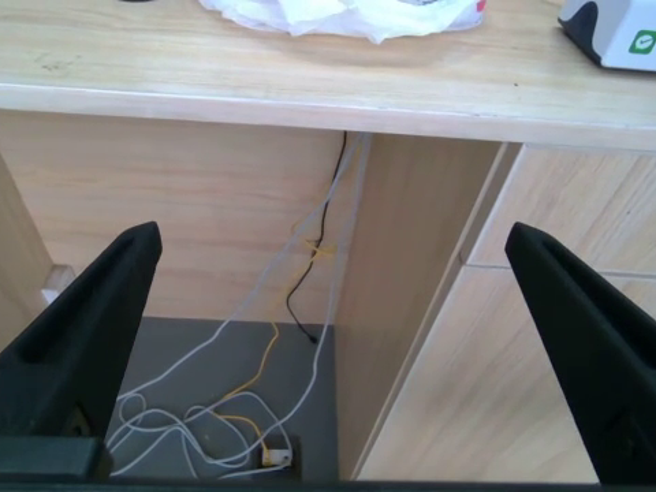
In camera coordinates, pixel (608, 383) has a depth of 9.3 centimetres.
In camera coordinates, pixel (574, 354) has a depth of 10.5 centimetres.
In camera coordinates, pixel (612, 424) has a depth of 9.2 centimetres.
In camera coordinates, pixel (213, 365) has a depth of 117.6 centimetres.
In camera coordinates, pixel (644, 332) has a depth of 9.6 centimetres.
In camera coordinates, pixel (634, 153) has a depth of 35.9 centimetres.
